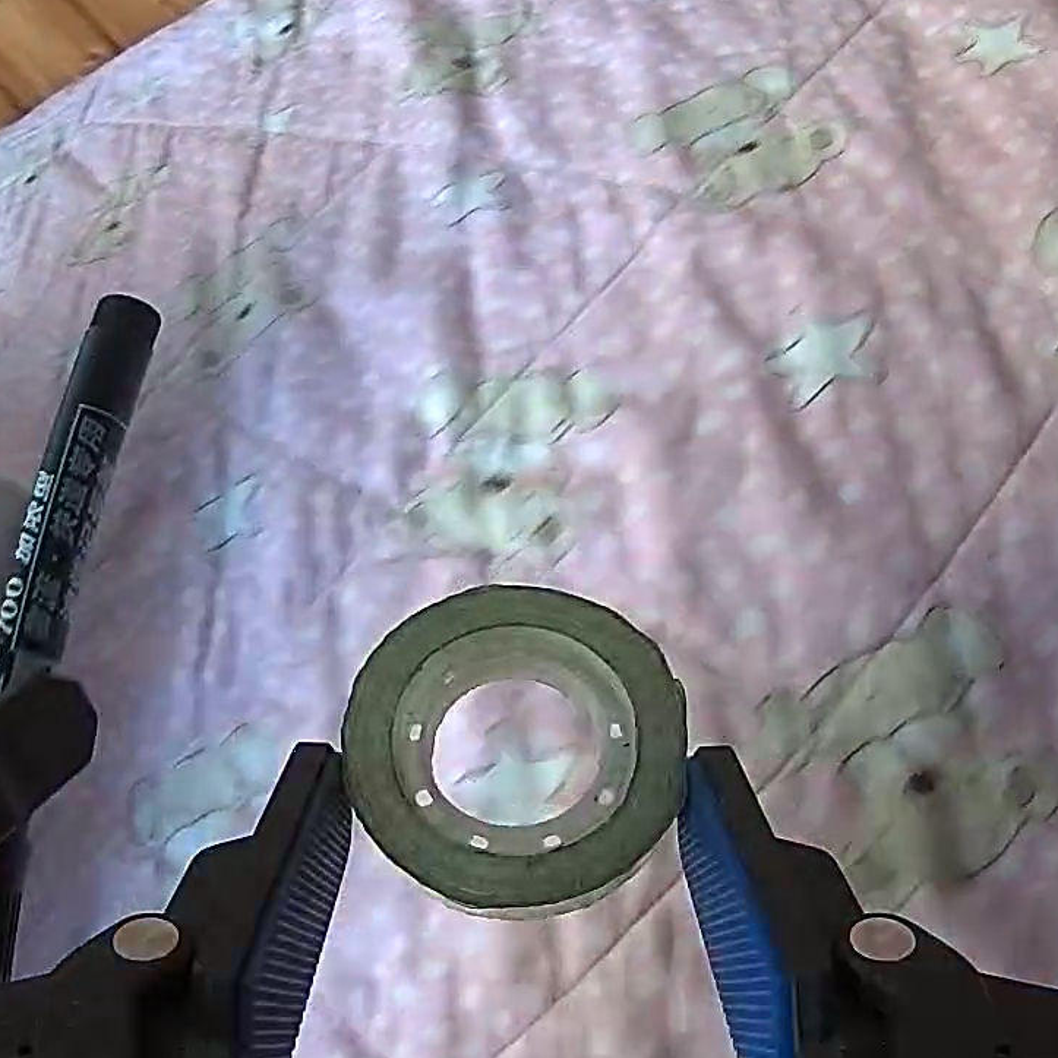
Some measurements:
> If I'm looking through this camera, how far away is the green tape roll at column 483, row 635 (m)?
About 0.128 metres.
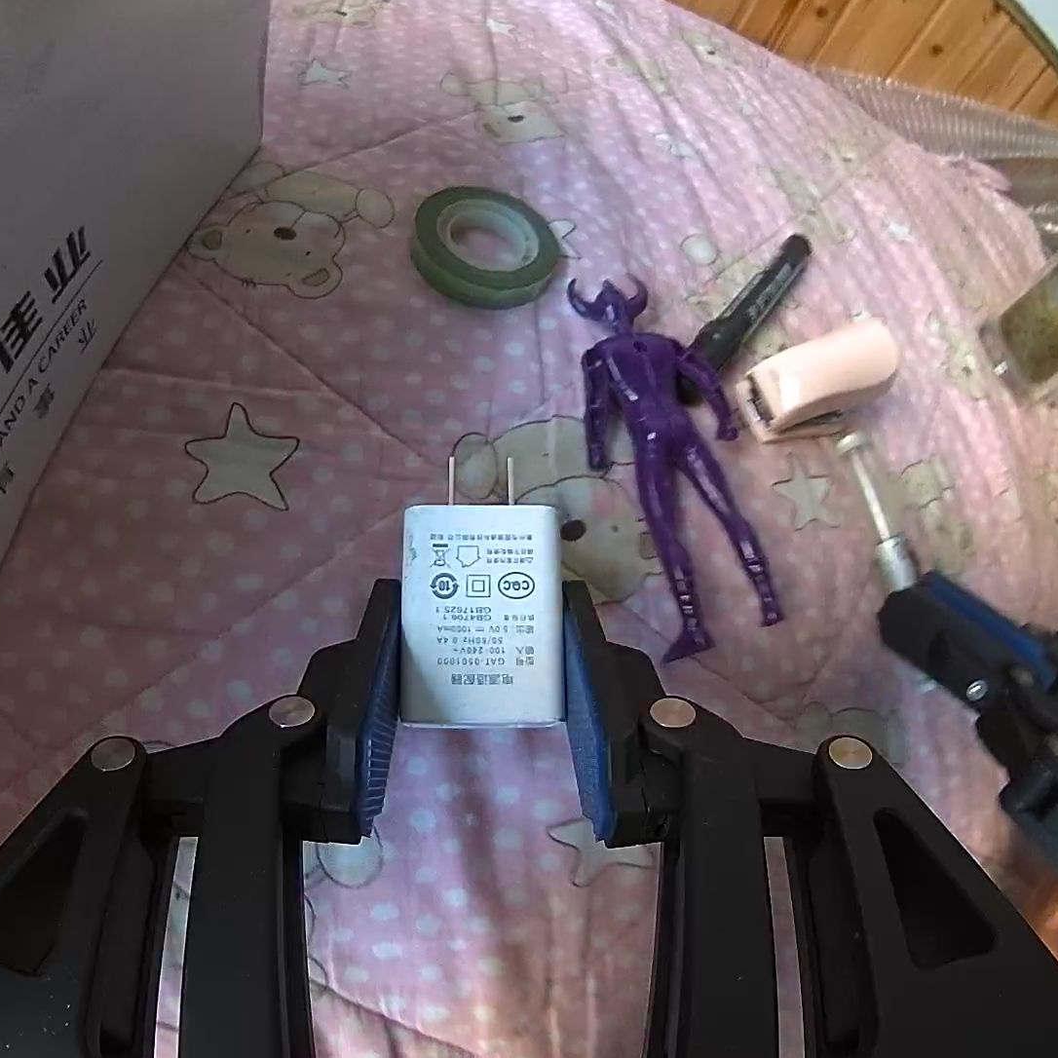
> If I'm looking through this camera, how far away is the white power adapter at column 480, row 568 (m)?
About 0.108 metres.
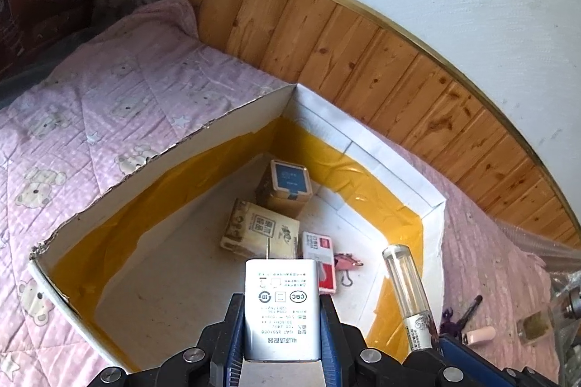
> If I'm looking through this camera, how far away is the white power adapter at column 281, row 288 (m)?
About 0.108 metres.
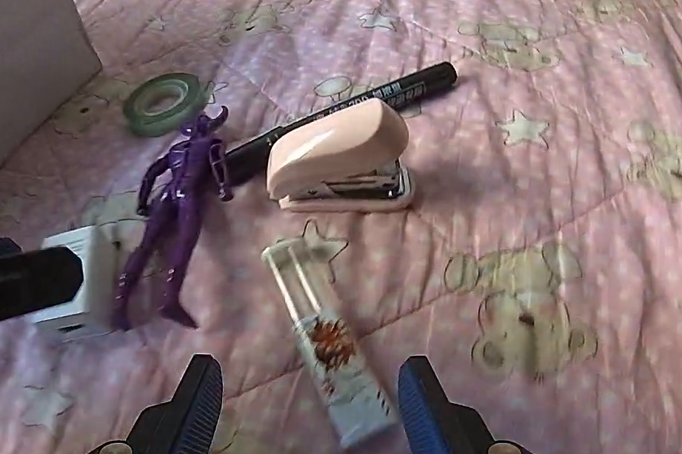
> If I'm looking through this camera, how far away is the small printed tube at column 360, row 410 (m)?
About 0.136 metres.
